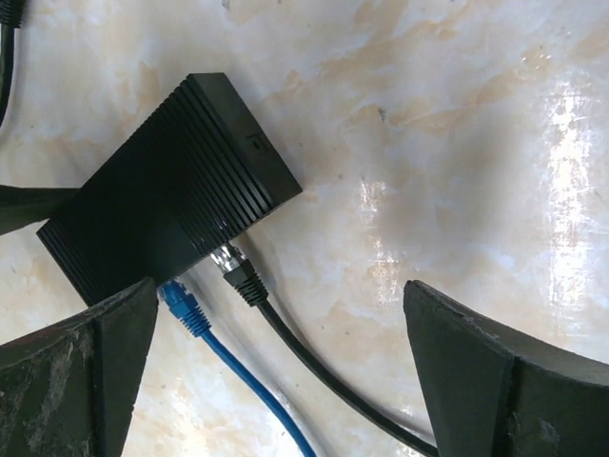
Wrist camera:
* **point x=361, y=221 depth estimate (cm):** 19
* **distant one of point x=114, y=193, point x=420, y=293:** point x=114, y=193
* **range to point x=104, y=314 (cm):** 10
* **point x=19, y=152 z distance from camera (cm):** 25
* **point x=420, y=293 distance from point x=166, y=141 (cm):** 12
* **point x=104, y=314–point x=361, y=221 distance (cm):** 12
* **measured distance point x=114, y=193 to point x=583, y=334 (cm):** 22
